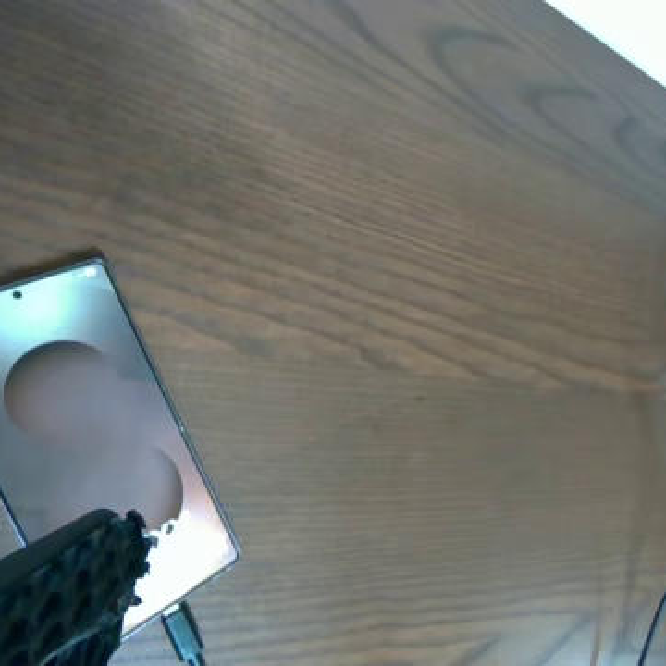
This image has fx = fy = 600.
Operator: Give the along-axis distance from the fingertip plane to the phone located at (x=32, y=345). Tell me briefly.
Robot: Approx. 156 millimeters.
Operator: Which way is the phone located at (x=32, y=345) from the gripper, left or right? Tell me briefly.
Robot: Easy: left.
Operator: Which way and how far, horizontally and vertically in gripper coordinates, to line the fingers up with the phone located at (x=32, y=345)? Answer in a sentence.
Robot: It's 164 millimeters to the left and 45 millimeters down.
